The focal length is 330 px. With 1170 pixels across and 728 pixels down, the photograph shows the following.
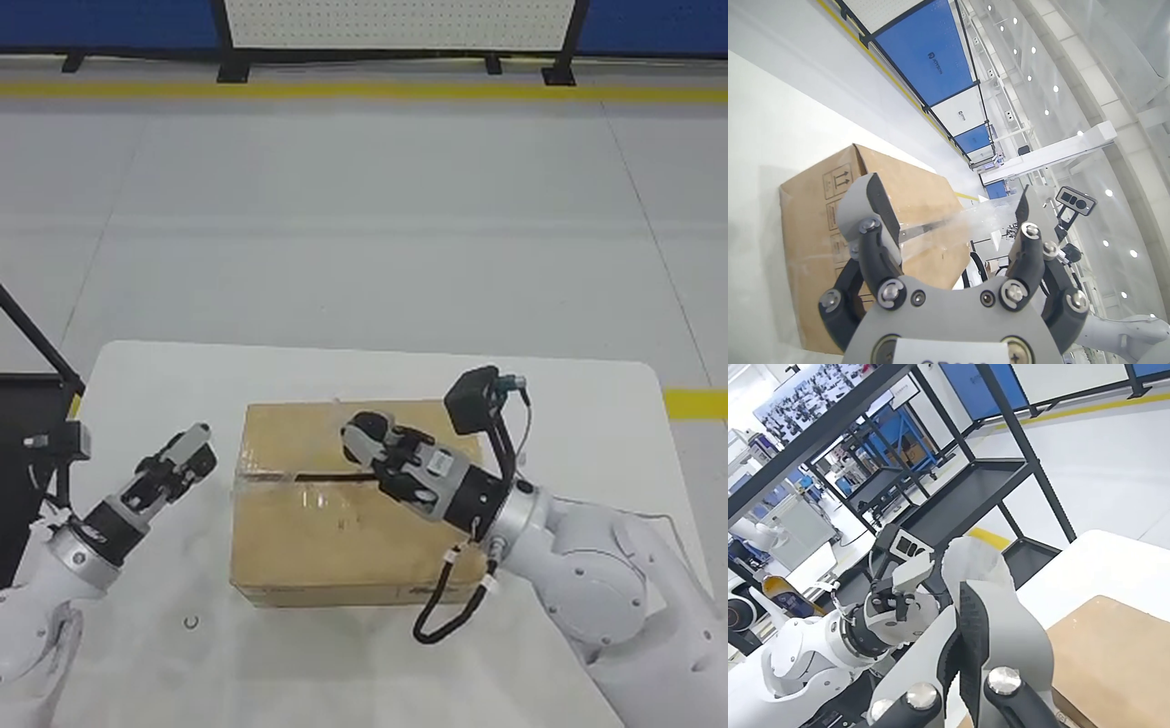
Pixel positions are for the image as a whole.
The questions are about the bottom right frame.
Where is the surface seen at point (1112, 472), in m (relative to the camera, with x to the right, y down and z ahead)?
(0.996, -0.444, 1.989)

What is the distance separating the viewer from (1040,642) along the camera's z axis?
0.090 meters

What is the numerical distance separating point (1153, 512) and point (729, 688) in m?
1.705

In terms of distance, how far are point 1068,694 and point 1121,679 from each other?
1.89 inches

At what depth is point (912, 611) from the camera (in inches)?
13.09

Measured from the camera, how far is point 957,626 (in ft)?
0.358

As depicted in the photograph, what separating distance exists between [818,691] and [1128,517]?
1.633 metres

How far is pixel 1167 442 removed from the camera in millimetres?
1882

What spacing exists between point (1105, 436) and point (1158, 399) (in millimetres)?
491

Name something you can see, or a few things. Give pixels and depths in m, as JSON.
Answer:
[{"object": "pale crumpled wad", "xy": [977, 560], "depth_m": 0.128}]

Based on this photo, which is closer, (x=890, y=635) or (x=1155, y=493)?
(x=890, y=635)

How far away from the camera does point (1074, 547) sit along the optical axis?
700 millimetres

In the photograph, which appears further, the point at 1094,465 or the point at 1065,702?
the point at 1094,465

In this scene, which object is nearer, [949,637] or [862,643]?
[949,637]

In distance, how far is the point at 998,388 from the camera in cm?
76.0

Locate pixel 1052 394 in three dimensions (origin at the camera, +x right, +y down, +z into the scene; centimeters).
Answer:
(106.9, -155.4, 348.1)

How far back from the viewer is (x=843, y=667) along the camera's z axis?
37.8 cm

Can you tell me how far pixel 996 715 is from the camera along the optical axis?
75 millimetres
